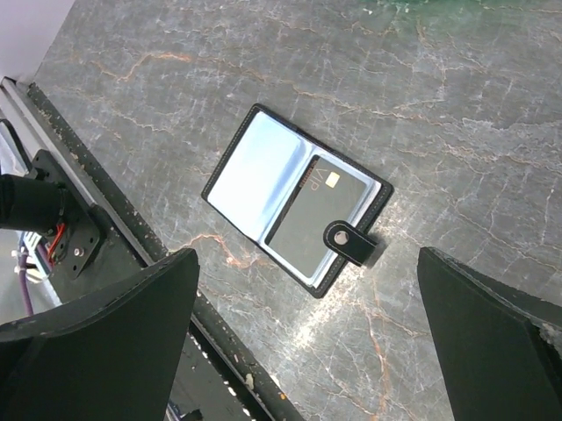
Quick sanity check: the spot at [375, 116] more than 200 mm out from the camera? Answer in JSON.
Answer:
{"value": true}
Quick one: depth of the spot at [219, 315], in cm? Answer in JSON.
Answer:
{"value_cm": 34.8}
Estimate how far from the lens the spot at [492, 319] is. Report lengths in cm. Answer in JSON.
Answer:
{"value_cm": 8.5}
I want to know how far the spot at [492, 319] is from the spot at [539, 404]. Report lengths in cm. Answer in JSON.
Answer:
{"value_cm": 2.1}
